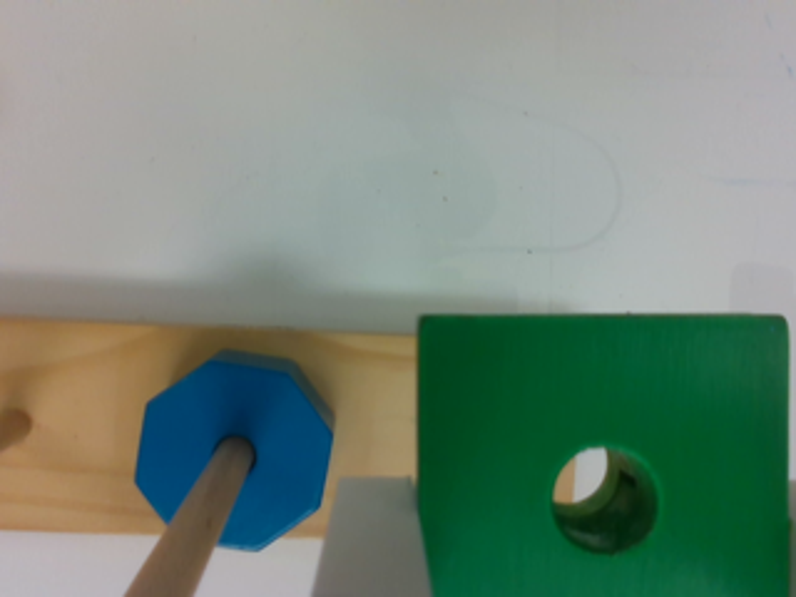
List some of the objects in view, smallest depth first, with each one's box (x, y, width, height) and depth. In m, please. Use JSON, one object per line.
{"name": "blue octagonal block", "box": [137, 351, 196, 199], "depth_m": 0.282}
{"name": "wooden peg board", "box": [0, 321, 415, 216], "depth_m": 0.310}

